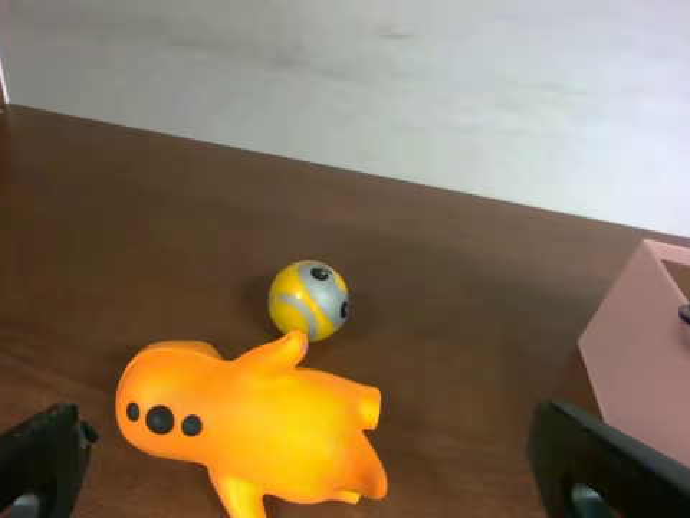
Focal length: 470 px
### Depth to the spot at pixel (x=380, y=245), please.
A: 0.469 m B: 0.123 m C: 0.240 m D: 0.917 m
A: 0.469 m

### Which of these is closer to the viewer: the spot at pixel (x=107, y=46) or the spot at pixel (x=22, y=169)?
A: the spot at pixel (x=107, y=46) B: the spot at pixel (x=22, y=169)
B: the spot at pixel (x=22, y=169)

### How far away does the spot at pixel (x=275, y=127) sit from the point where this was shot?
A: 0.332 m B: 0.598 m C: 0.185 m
B: 0.598 m

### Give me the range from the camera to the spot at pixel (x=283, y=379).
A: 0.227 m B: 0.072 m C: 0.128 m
A: 0.227 m

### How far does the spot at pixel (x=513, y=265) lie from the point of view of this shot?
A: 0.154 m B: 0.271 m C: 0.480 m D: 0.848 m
C: 0.480 m

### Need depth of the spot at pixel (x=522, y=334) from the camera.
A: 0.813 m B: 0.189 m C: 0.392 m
C: 0.392 m

